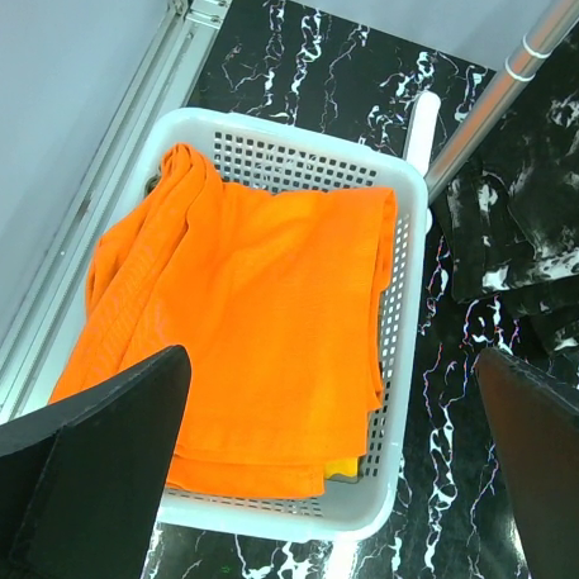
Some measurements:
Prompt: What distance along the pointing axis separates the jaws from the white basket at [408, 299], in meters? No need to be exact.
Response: about 0.20 meters

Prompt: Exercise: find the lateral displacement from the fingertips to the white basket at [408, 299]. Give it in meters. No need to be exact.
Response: right: 0.06 meters

